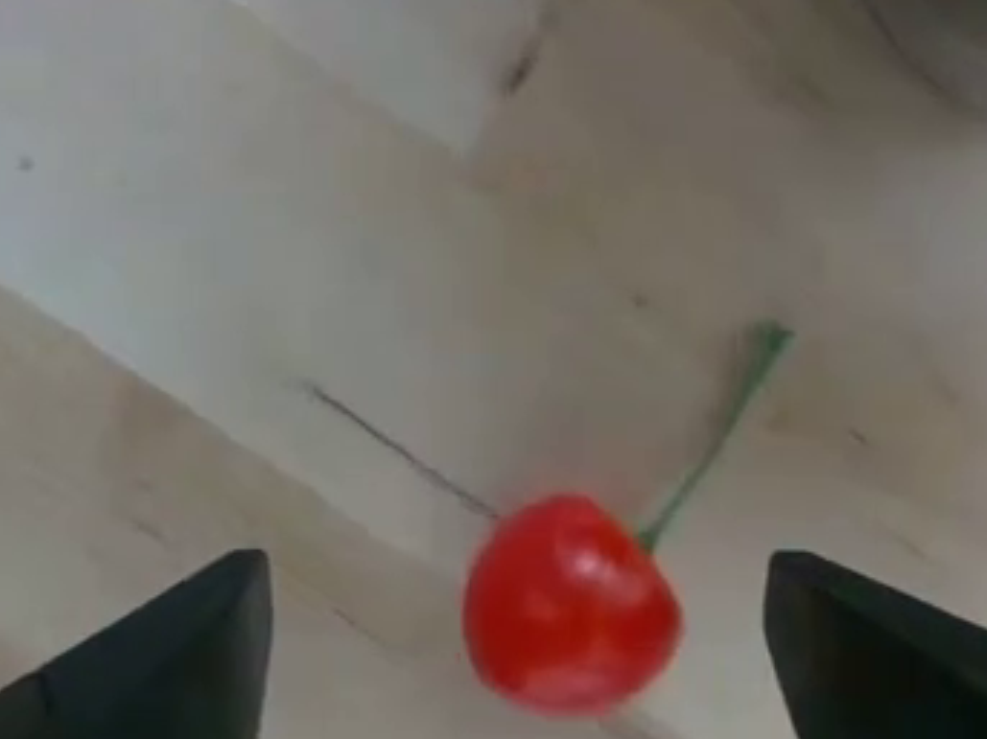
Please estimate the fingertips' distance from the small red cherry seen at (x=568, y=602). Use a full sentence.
Distance from the claw tips to the small red cherry seen at (x=568, y=602) is estimated at 0.3 cm.
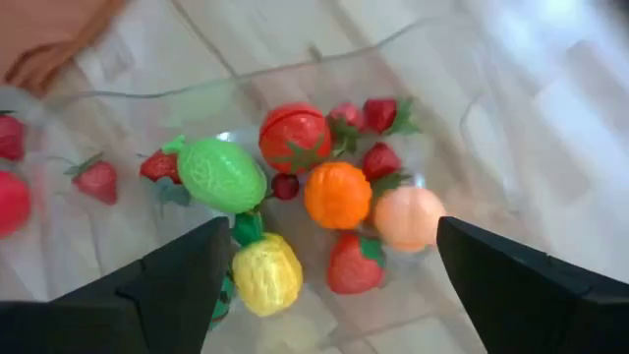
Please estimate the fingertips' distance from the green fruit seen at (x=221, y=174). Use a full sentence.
Distance from the claw tips to the green fruit seen at (x=221, y=174) is estimated at 14.7 cm.
